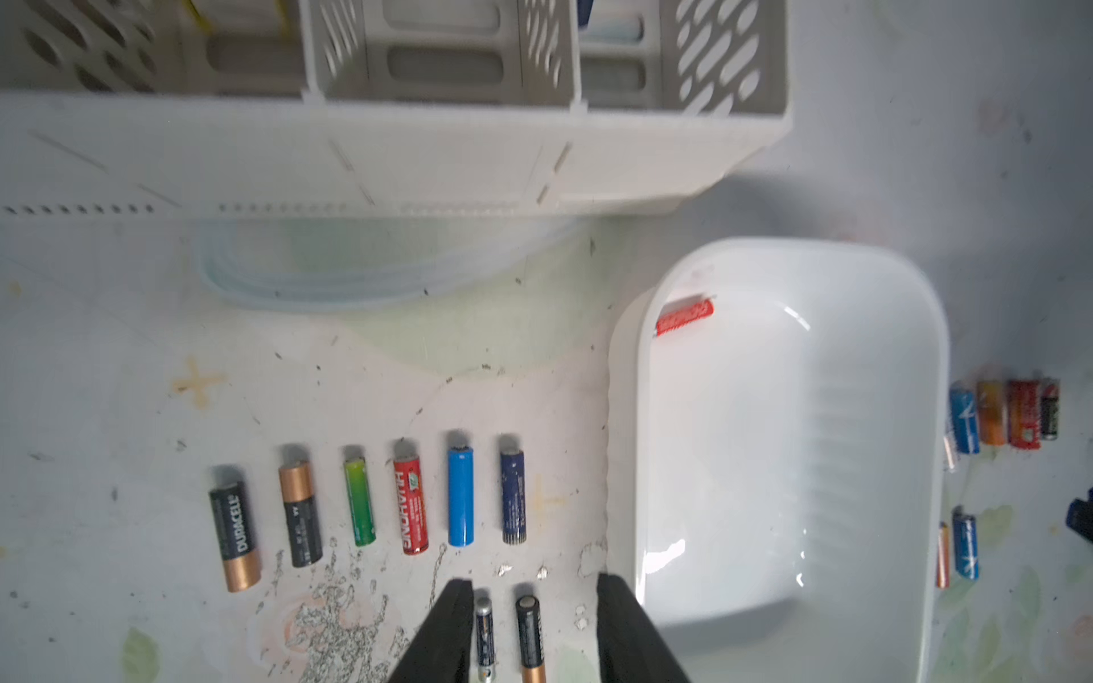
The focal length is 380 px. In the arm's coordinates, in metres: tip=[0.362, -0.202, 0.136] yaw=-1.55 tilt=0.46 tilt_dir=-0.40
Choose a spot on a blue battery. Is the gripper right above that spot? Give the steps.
Blue battery: at (461, 456)
Spot straight below the gripper: (493, 445)
Gap right in the image ~ -0.018 m
Gap up in the image ~ -0.002 m
Image right, in the arm's axes = (cos(yaw), sin(yaw)) = (cos(-1.55), sin(-1.55)) = (0.021, -1.000)
Image up, in the arm's axes = (-sin(yaw), cos(yaw)) = (1.000, 0.021)
Move = gap right * image right + gap up * image up = -0.018 * (0.021, -1.000) + (-0.002) * (1.000, 0.021) = (-0.002, 0.018) m
Goal = tip + move = (0.362, -0.202) + (-0.002, 0.018) = (0.360, -0.184) m
Length of the move = sqrt((-0.002)**2 + 0.018**2) = 0.018 m
Lined up (within 0.02 m)? 0.018 < 0.02, so yes
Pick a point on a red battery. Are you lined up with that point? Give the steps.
Red battery: at (407, 463)
Spot straight below the gripper: (493, 445)
Gap right in the image ~ -0.045 m
Gap up in the image ~ -0.002 m
Image right, in the arm's axes = (cos(yaw), sin(yaw)) = (cos(-1.55), sin(-1.55)) = (0.021, -1.000)
Image up, in the arm's axes = (-sin(yaw), cos(yaw)) = (1.000, 0.021)
Move = gap right * image right + gap up * image up = -0.045 * (0.021, -1.000) + (-0.002) * (1.000, 0.021) = (-0.003, 0.045) m
Goal = tip + move = (0.362, -0.202) + (-0.003, 0.045) = (0.359, -0.157) m
Length of the move = sqrt((-0.003)**2 + 0.045**2) = 0.045 m
Lined up (within 0.02 m)? 0.045 >= 0.02, so no
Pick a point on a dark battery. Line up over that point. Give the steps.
Dark battery: at (298, 494)
Spot straight below the gripper: (493, 445)
Gap right in the image ~ -0.097 m
Gap up in the image ~ -0.014 m
Image right, in the arm's axes = (cos(yaw), sin(yaw)) = (cos(-1.55), sin(-1.55)) = (0.021, -1.000)
Image up, in the arm's axes = (-sin(yaw), cos(yaw)) = (1.000, 0.021)
Move = gap right * image right + gap up * image up = -0.097 * (0.021, -1.000) + (-0.014) * (1.000, 0.021) = (-0.016, 0.097) m
Goal = tip + move = (0.362, -0.202) + (-0.016, 0.097) = (0.346, -0.105) m
Length of the move = sqrt((-0.016)**2 + 0.097**2) = 0.098 m
Already lined up (within 0.02 m)? 0.098 >= 0.02, so no
